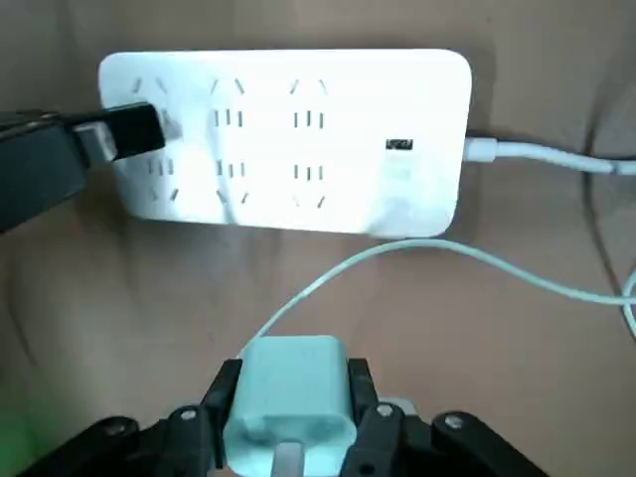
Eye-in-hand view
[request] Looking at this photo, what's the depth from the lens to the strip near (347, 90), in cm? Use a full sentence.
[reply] The camera is separated from the strip near (347, 90) by 17.6 cm.
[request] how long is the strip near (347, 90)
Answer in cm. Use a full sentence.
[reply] The overall length of the strip near (347, 90) works out to 16.1 cm.
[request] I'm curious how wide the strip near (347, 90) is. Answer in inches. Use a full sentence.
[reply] The true width of the strip near (347, 90) is 3.4 in.
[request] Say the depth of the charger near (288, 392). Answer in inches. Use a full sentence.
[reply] In this image, the depth of the charger near (288, 392) is roughly 4.8 in.
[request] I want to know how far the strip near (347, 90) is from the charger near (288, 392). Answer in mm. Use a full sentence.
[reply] Between the strip near (347, 90) and the charger near (288, 392), the distance is 131 mm.
